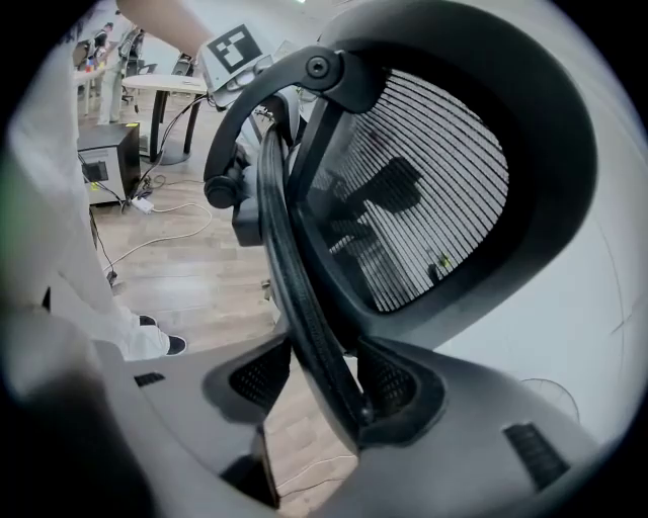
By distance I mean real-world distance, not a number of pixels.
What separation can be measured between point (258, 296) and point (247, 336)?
0.262 meters

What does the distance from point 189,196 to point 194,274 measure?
686 millimetres

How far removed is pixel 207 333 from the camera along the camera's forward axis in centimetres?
64.9

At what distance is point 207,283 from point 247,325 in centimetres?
34.9

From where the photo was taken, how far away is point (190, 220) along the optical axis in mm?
867

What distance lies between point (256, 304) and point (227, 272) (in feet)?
0.912

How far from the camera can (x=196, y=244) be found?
0.828 metres

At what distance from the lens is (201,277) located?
762 mm

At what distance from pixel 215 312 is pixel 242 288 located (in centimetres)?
22.5

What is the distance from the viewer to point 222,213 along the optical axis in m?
1.059

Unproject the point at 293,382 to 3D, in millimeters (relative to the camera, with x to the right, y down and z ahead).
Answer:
(-213, 854, 857)

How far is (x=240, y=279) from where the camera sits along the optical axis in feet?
3.017

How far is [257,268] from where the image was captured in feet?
3.410

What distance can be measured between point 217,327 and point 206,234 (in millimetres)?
630

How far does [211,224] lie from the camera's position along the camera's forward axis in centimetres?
96.0

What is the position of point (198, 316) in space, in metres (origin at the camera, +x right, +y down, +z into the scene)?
(-0.680, 0.316, 0.659)

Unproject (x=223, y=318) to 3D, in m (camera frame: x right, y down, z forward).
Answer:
(-0.574, 0.343, 0.741)

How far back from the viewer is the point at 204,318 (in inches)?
26.45
